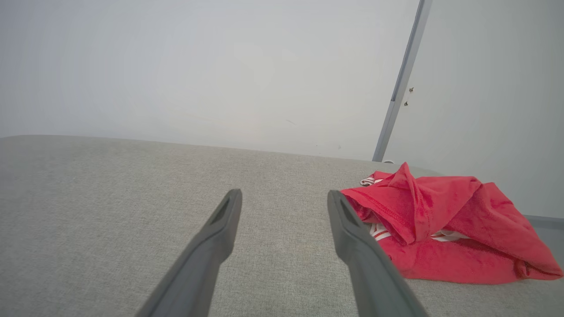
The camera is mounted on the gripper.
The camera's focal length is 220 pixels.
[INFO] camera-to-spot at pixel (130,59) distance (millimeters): 536
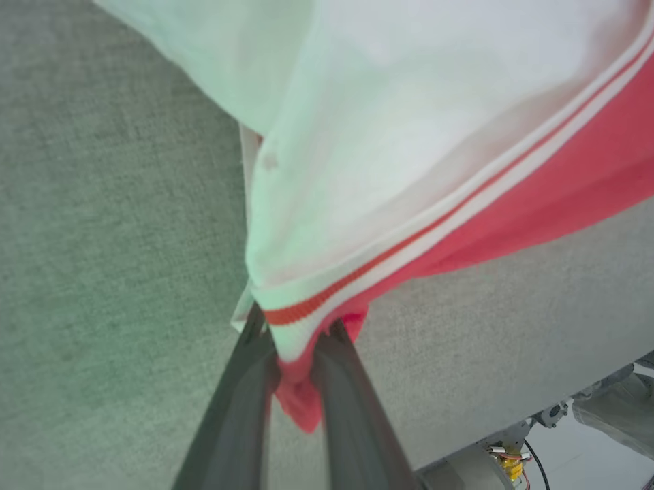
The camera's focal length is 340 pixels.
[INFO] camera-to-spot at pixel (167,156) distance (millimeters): 89
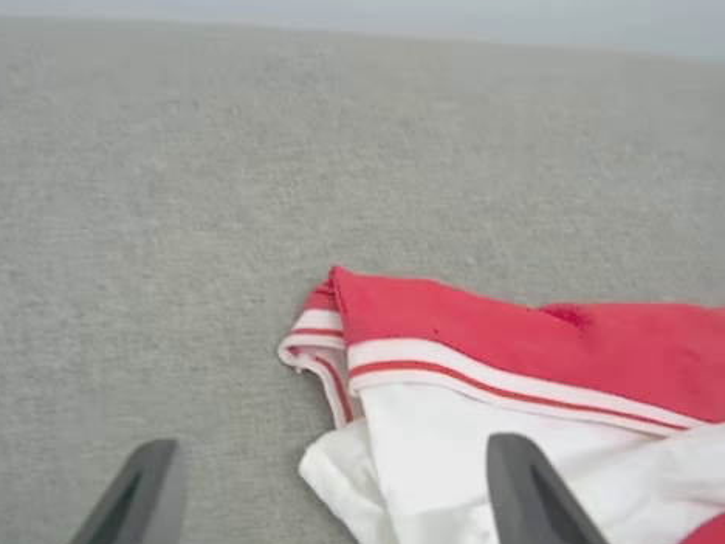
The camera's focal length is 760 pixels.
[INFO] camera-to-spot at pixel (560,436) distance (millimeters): 250
